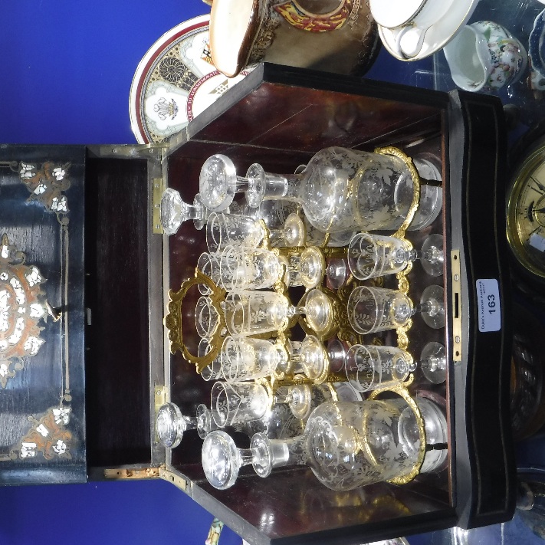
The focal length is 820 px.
How wide is the engraved glass tumbler near (377, 366), so I know how far to open the claw, in mm?
Answer:
The engraved glass tumbler near (377, 366) is roughly 34 mm across.
Estimate the white porcelain cup near (484, 57)'s real width, not how big it looks in the image. Answer in mm.
Answer:
From the image, the width of the white porcelain cup near (484, 57) is estimated at 70 mm.
Range to the engraved glass tumbler near (377, 366), in mm?
Answer:
The distance between the lens and the engraved glass tumbler near (377, 366) is 651 mm.
How far from the decorative porcelain plate near (175, 81) is the engraved glass tumbler near (377, 366), in mm?
Answer:
As the crow flies, the engraved glass tumbler near (377, 366) to the decorative porcelain plate near (175, 81) is 470 mm.
